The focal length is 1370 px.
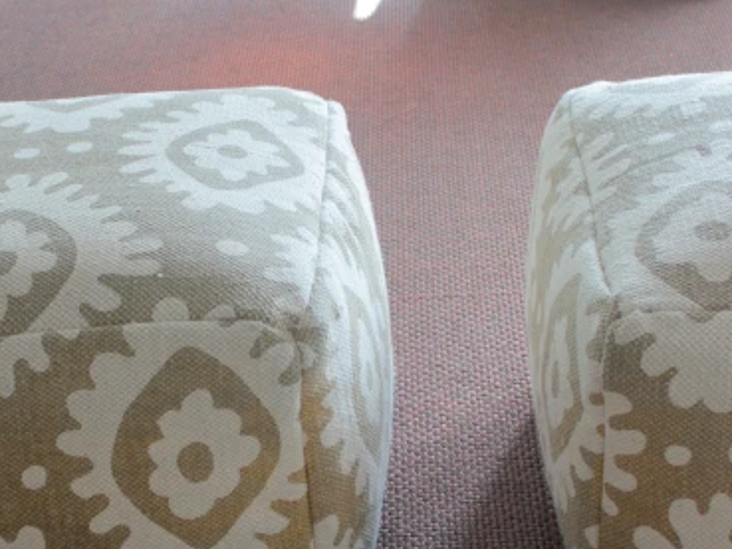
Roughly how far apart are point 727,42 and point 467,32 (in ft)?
1.49

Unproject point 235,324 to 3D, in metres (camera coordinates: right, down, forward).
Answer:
(-0.10, 0.04, 1.05)

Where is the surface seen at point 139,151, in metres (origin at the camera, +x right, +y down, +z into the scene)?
(-0.21, -0.11, 1.25)

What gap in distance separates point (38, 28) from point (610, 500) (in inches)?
75.4

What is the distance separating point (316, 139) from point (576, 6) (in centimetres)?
142

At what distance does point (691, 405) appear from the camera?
1.04m

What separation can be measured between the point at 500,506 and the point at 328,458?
313 mm

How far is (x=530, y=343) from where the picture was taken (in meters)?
1.34

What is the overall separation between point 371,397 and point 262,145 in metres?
0.27

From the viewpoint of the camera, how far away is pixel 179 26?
2.66 m

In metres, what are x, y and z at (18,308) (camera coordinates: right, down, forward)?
(-0.27, 0.03, 1.06)

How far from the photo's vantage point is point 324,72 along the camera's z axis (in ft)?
7.98

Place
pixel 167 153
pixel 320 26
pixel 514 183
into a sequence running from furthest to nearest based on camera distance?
pixel 320 26, pixel 514 183, pixel 167 153

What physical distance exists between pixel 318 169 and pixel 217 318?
0.28 meters

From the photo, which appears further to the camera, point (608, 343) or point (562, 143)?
point (562, 143)

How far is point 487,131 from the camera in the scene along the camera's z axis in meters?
2.19

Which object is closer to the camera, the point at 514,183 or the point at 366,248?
the point at 366,248

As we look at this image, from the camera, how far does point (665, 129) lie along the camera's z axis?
4.16 ft

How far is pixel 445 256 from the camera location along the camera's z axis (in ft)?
5.98

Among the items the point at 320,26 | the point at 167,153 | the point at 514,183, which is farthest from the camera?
the point at 320,26

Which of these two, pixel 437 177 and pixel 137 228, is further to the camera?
pixel 437 177

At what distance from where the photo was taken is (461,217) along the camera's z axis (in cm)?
193

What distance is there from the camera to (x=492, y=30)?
2.57 meters
